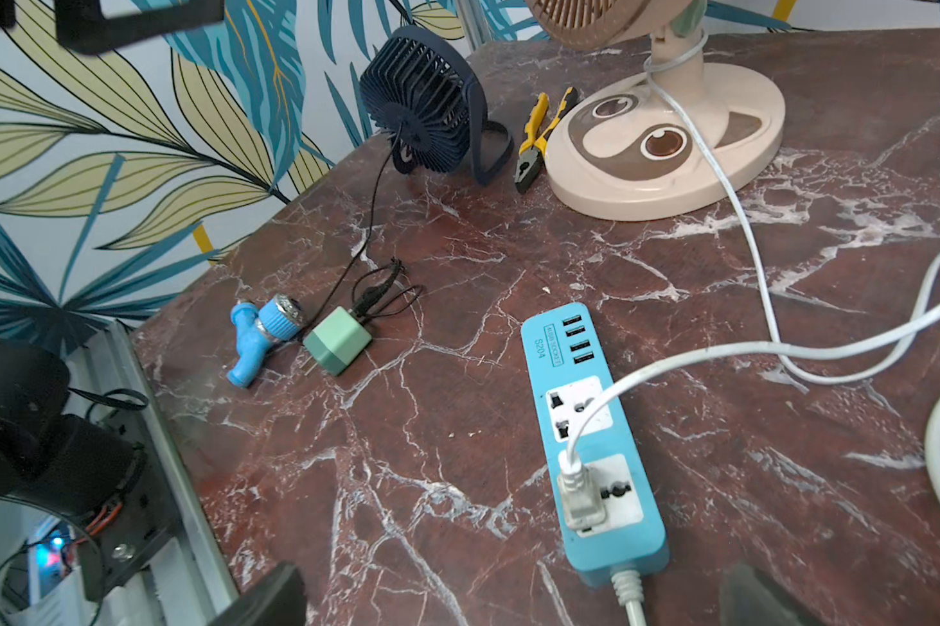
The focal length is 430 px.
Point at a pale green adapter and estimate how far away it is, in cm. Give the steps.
Location: (336, 341)
Edge pixels: (315, 361), (356, 321)
Apparent size = sqrt((356 - 315)^2 + (361 - 321)^2) = 57 px
True size ≈ 4.7 cm
Distance = focal length * true size / apparent size = 430 * 4.7 / 57 = 35.5 cm
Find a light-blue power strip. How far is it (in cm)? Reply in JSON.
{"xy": [627, 542], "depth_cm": 20.6}
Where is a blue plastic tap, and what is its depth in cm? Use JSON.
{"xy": [272, 325], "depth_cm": 41.5}
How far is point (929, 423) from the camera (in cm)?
21.8
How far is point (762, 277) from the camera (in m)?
0.299
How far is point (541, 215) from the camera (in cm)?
42.8
